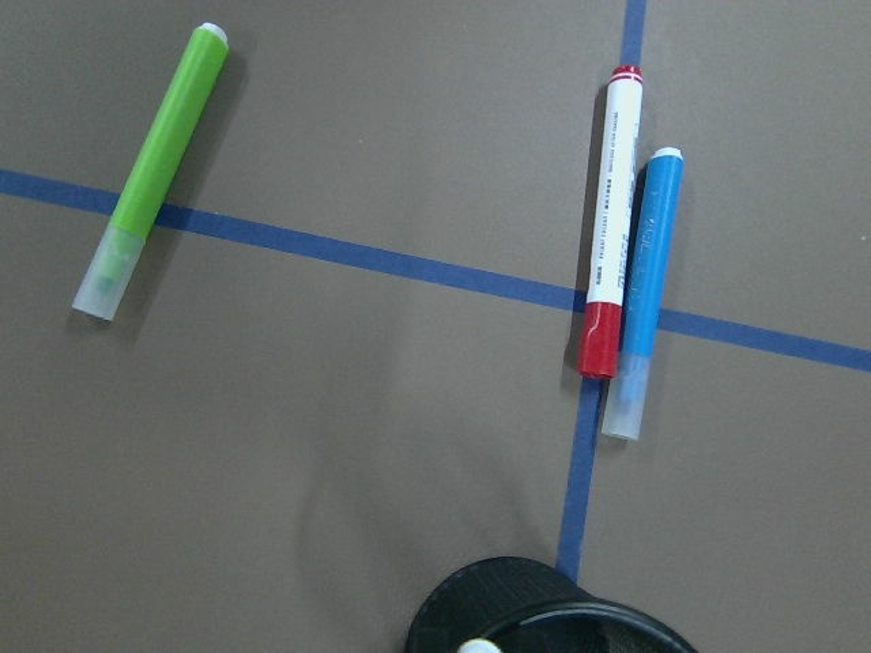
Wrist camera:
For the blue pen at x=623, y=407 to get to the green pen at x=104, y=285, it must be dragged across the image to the left.
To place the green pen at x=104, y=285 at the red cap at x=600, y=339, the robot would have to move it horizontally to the right in the image.
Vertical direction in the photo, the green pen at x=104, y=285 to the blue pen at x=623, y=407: down.
